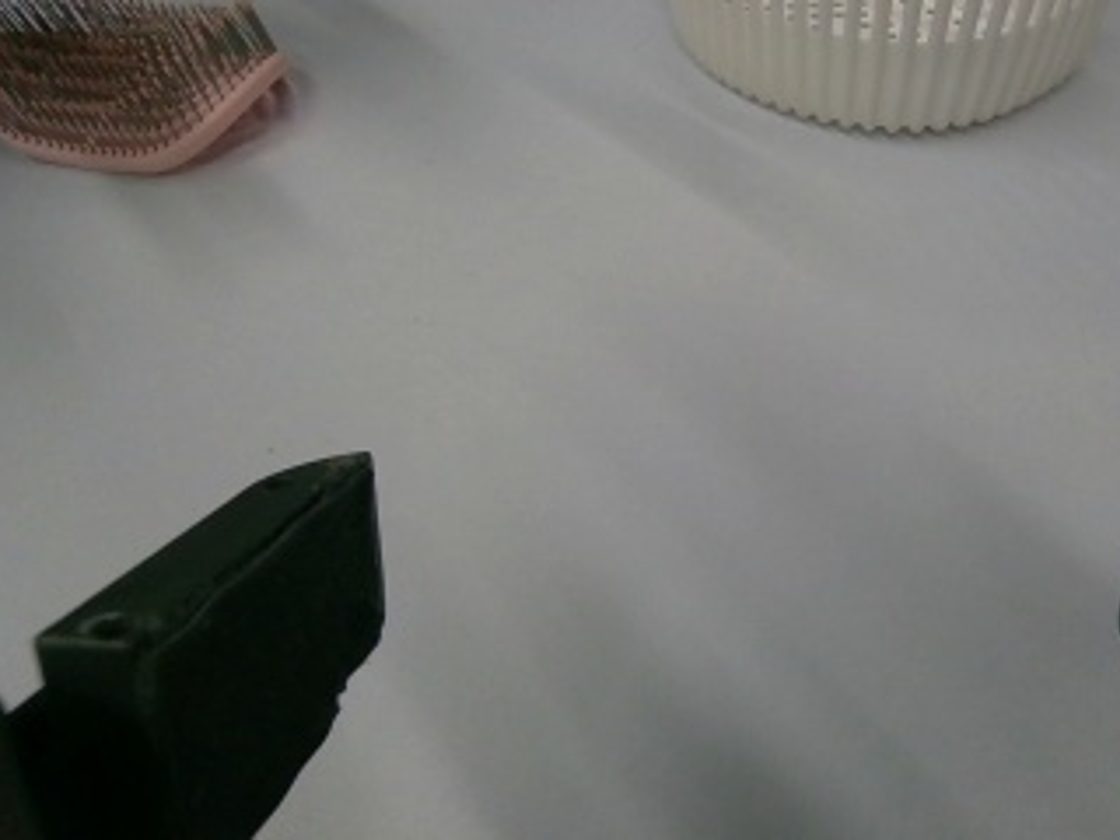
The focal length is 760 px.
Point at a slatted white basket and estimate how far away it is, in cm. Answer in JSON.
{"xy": [894, 64], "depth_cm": 21.7}
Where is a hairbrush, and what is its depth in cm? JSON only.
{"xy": [110, 82], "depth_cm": 27.1}
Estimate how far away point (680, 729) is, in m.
0.143
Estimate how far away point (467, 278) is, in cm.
22.1
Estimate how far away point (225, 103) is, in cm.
26.3
